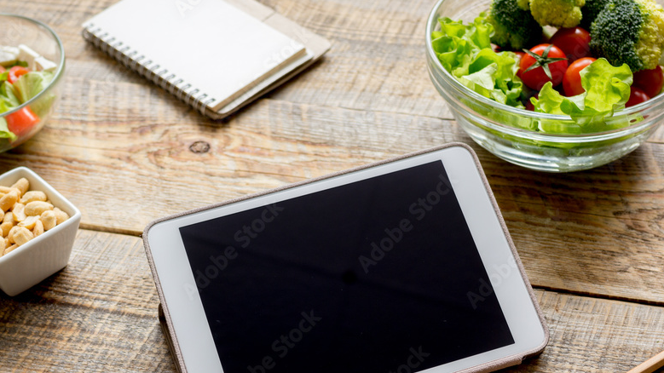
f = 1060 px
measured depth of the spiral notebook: 0.731 m.
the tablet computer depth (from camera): 0.579 m.
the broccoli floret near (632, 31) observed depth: 0.615 m.
